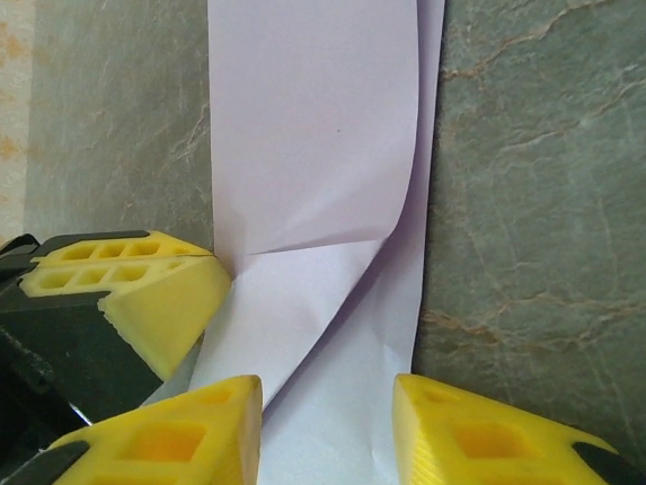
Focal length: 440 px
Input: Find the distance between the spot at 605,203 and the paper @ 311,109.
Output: 3.3 inches
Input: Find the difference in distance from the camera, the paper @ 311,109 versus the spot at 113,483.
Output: 2.8 inches
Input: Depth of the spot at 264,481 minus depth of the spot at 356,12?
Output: 1.1 inches
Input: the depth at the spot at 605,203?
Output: 2.8 inches
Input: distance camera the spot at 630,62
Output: 2.7 inches
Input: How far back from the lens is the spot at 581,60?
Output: 3.0 inches
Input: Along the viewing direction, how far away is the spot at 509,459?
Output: 2.4 inches
